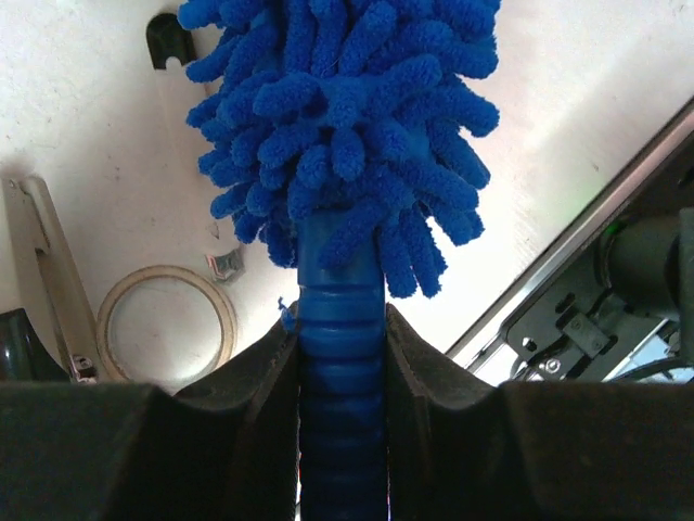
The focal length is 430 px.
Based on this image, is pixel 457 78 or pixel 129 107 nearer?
pixel 457 78

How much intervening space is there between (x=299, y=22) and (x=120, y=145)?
222 millimetres

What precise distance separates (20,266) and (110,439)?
274mm

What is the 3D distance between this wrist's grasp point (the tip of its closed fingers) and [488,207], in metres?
0.170

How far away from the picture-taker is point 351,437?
0.373 ft

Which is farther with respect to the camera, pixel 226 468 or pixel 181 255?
pixel 181 255

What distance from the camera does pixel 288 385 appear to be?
0.096 m

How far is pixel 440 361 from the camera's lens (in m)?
0.092

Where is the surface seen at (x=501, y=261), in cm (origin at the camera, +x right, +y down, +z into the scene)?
(10.2, 0.1, 28.3)

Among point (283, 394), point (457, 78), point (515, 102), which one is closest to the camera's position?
point (283, 394)

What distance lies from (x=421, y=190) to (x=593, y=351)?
0.231 meters

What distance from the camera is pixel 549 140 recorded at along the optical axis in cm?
27.7

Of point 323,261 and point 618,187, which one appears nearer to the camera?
point 323,261

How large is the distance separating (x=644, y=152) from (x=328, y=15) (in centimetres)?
26.5

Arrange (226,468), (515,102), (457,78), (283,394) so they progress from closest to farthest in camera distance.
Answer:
(226,468), (283,394), (457,78), (515,102)

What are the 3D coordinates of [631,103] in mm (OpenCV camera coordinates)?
(185, -102, 275)

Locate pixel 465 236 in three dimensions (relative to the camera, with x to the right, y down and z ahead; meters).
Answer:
(0.032, -0.006, 0.116)

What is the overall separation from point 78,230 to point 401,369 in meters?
0.278

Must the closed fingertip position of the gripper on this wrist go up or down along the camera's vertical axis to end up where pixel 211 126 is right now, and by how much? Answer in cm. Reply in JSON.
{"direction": "up", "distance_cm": 5.5}

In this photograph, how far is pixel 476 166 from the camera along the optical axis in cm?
11.8

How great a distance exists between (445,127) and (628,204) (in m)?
0.222

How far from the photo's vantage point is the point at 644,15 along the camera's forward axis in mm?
271

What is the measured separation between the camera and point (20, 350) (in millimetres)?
235

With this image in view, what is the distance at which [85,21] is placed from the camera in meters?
0.273

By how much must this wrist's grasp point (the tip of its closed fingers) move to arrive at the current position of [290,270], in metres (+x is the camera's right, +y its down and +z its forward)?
(-0.036, -0.011, 0.135)

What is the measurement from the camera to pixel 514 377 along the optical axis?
0.289 meters

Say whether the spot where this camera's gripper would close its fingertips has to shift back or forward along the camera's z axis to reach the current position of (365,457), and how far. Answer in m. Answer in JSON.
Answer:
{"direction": "back", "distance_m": 0.035}
